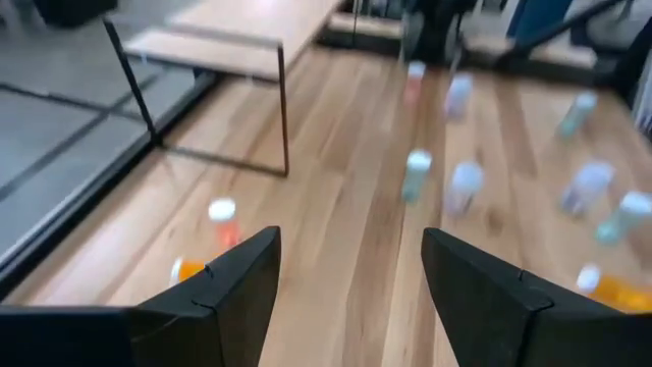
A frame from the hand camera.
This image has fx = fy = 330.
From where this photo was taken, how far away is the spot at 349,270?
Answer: 13.8 in
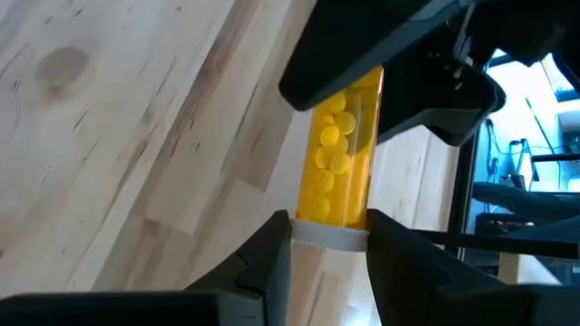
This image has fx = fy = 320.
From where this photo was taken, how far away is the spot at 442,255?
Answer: 2.8 in
